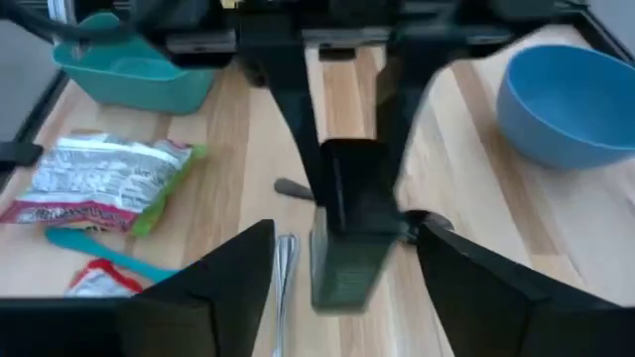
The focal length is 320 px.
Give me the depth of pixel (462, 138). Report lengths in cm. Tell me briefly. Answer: 36.9 cm, roughly.
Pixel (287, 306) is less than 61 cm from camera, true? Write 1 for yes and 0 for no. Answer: 1
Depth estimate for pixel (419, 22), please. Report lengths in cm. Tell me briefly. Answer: Roughly 15.0 cm from the viewpoint.
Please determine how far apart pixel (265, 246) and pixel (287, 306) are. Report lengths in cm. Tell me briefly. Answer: Best guess: 19.1 cm.
